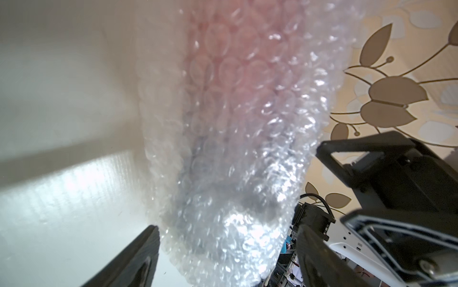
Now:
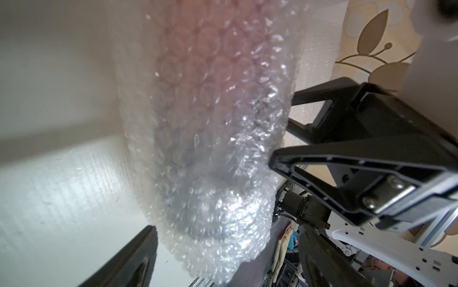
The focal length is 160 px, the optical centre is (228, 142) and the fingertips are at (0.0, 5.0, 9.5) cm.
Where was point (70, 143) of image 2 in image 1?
[75, 159]
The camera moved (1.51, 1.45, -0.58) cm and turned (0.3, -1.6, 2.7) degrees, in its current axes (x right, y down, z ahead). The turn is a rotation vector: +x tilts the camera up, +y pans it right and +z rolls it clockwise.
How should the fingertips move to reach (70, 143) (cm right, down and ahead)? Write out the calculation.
Match in image 1: (75, 159)
Lens distortion: small
Without the rotation = (75, 159) rotated by (-0.3, 1.6, -2.7) degrees = (84, 166)
Parallax in y = 166 - 143 = 23 px
Pixels from centre = 166 - 142 = 24 px
Depth = (focal length * move down - pixels from centre * move ahead) / parallax = (160 * 1.45 - 24 * (-0.58)) / 23 = (232 - (-13.92)) / 23 = 245.92 / 23 = 10.7 cm
Right of the camera = (x - centre x) * depth / focal length = (70 - 228) * 10.7 / 160 = -10.6 cm
Down from the camera = (y - centre y) * depth / focal length = (143 - 142) * 10.7 / 160 = 0.1 cm
From the fingertips = (right, down, depth) - fingertips = (-10.6, 0.1, 10.7) - (0.0, 5.0, 9.5) = (-10.6, -4.9, 1.2) cm
Between the fingers? no
